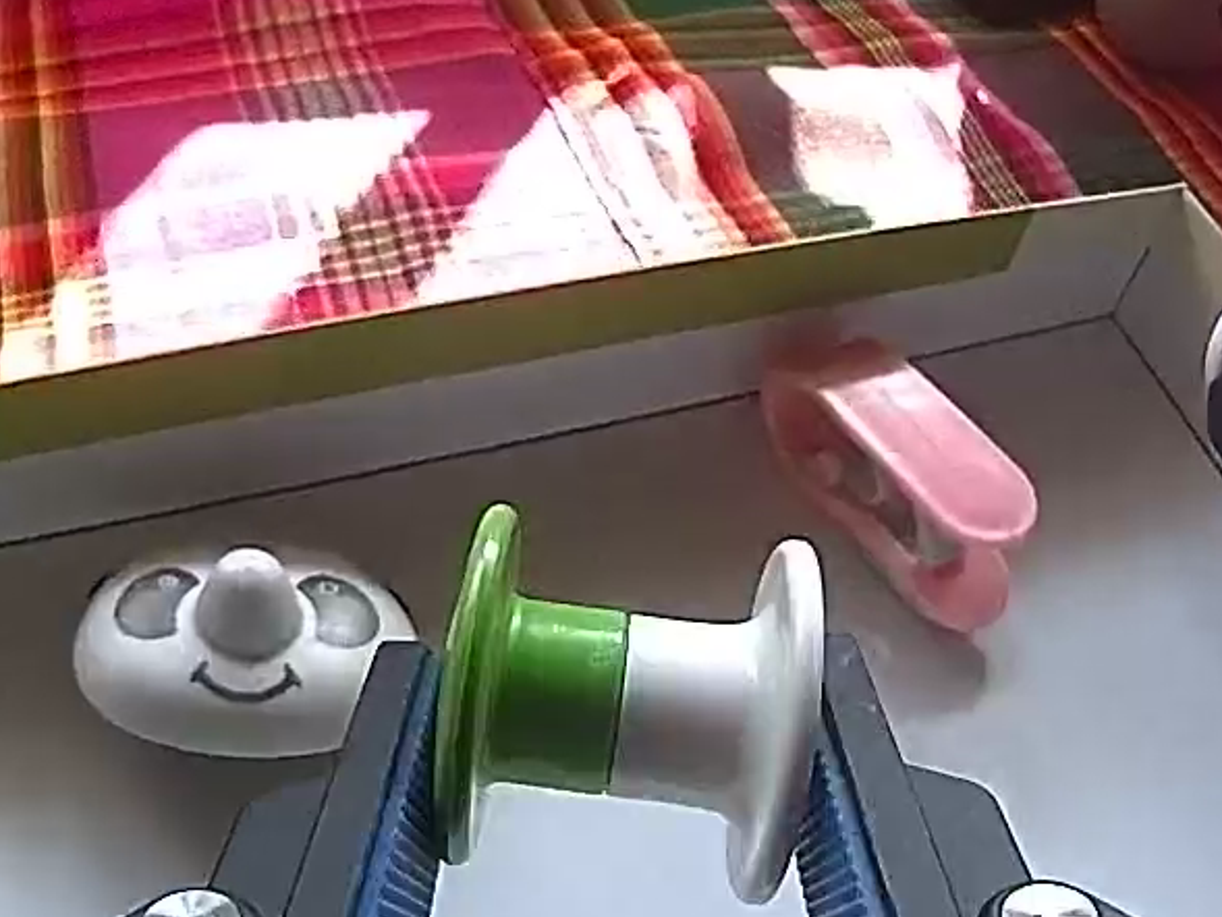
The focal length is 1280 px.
- Toward which side of the image, left or right, must the pink clip move to be horizontally centred?
- Left
- Is the pink clip slimmer than 0.01 metres?
- No
